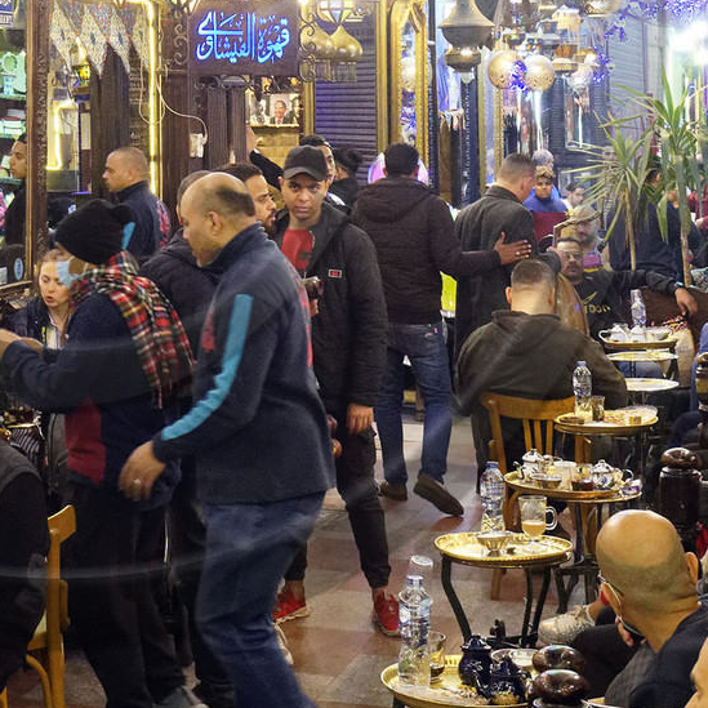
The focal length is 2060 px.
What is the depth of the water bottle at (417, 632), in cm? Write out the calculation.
Edge pixels: (415, 570), (415, 682)
Real size ≈ 23.6 cm
Apparent size = 682 − 570 = 112 px
Depth = focal length × real size / apparent size = 2060 × 23.6 / 112 = 434.1 cm
